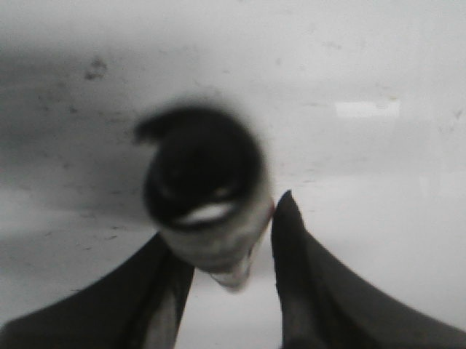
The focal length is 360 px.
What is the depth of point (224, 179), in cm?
10.1
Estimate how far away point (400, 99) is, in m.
0.10
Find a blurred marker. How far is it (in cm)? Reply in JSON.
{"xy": [199, 167], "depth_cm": 10.1}
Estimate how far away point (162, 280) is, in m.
0.08
